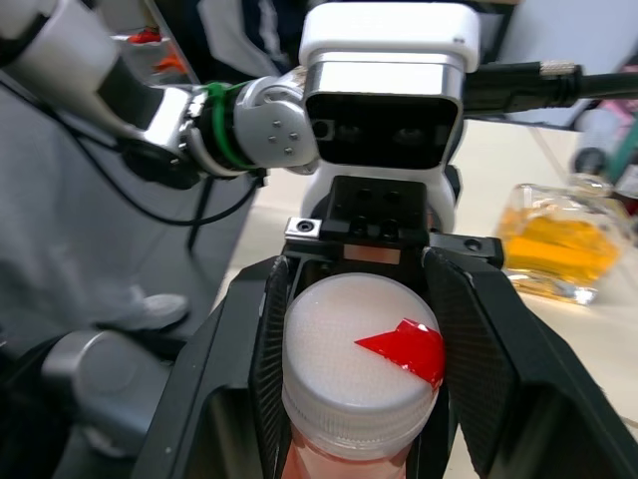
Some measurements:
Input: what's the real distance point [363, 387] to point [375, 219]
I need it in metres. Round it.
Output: 0.06m
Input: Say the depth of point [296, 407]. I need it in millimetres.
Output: 85mm
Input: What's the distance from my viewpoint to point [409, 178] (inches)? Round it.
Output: 5in
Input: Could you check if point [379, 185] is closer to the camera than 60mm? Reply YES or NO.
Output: NO
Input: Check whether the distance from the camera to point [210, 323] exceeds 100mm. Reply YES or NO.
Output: NO
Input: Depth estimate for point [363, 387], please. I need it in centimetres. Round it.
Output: 8cm
